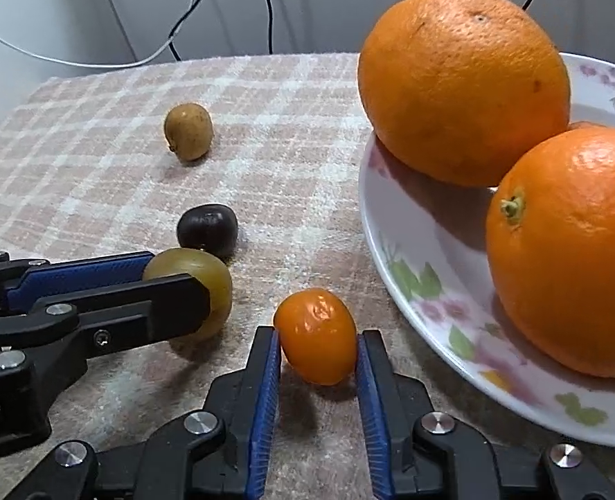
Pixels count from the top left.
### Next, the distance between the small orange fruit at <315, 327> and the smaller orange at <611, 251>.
About 7.8 cm apart.

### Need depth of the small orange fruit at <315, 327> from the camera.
I'd estimate 11.6 cm.

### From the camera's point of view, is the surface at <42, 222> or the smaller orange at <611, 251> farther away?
The surface at <42, 222> is further.

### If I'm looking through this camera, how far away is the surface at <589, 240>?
The camera is 7.1 cm from the surface at <589, 240>.

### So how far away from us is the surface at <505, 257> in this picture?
Roughly 9.1 cm from the viewpoint.

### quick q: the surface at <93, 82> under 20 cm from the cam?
no

